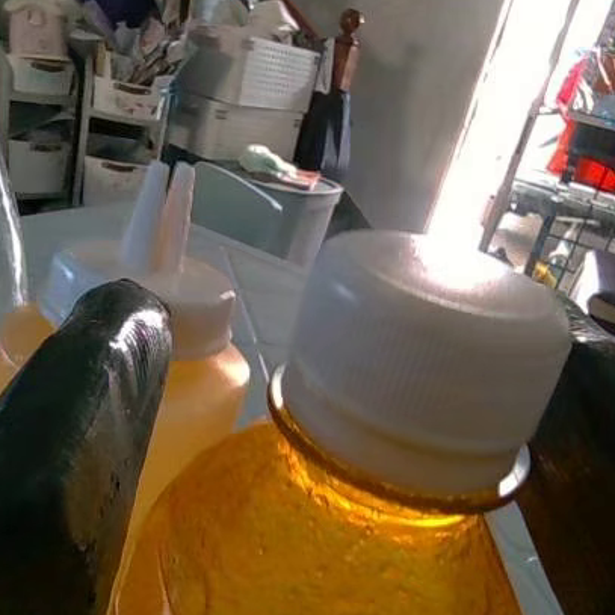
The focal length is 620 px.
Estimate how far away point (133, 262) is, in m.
0.141
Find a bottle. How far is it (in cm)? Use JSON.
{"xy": [327, 529], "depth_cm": 7.2}
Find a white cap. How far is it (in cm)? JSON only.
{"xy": [431, 349], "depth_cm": 6.2}
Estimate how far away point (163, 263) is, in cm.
14.2
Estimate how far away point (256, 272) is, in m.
0.620
